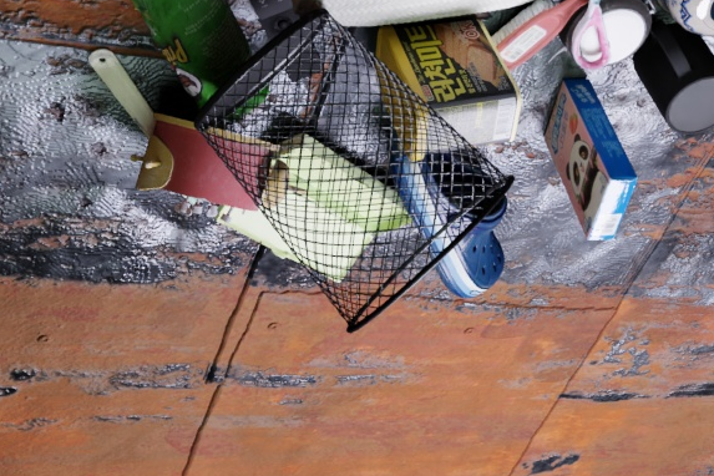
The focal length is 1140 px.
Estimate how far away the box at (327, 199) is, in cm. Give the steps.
Edge pixels: (282, 144), (407, 226)
Real size across the line of sight ≈ 15.6 cm
Size in the image = √((407 − 282)² + (226 − 144)²) = 149 px
Depth = focal length × real size / size in the image = 1140 × 15.6 / 149 = 119.4 cm
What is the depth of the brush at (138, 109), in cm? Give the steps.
Edge pixels: (109, 50), (162, 190)
Real size across the line of sight ≈ 14.3 cm
Size in the image = √((162 − 109)² + (190 − 50)²) = 150 px
Depth = focal length × real size / size in the image = 1140 × 14.3 / 150 = 108.7 cm
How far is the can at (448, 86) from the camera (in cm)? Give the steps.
Edge pixels: (389, 26), (510, 141)
Real size across the line of sight ≈ 15.7 cm
Size in the image = √((510 − 389)² + (141 − 26)²) = 167 px
Depth = focal length × real size / size in the image = 1140 × 15.7 / 167 = 107.2 cm
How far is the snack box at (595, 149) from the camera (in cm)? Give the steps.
Edge pixels: (559, 85), (619, 224)
Real size across the line of sight ≈ 15.6 cm
Size in the image = √((619 − 559)² + (224 − 85)²) = 151 px
Depth = focal length × real size / size in the image = 1140 × 15.6 / 151 = 117.8 cm
